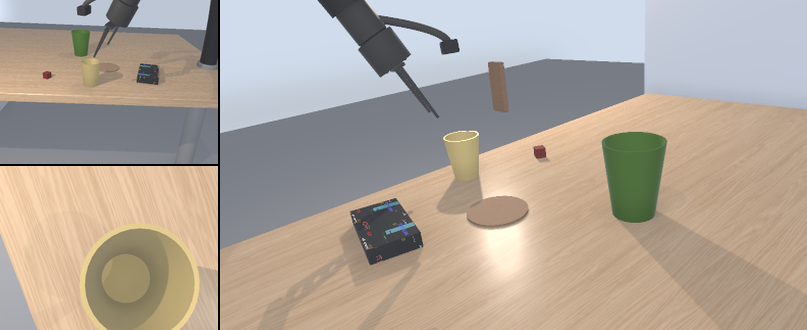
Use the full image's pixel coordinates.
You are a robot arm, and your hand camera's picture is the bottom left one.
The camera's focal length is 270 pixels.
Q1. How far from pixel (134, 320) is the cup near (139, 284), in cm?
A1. About 5.3 centimeters

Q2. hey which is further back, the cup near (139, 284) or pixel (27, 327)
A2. Pixel (27, 327)

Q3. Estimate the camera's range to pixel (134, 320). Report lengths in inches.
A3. About 7.1 inches

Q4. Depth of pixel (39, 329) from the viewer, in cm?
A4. About 22.7 centimeters

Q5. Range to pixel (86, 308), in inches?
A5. About 5.8 inches

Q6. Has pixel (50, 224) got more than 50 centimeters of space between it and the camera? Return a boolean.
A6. False

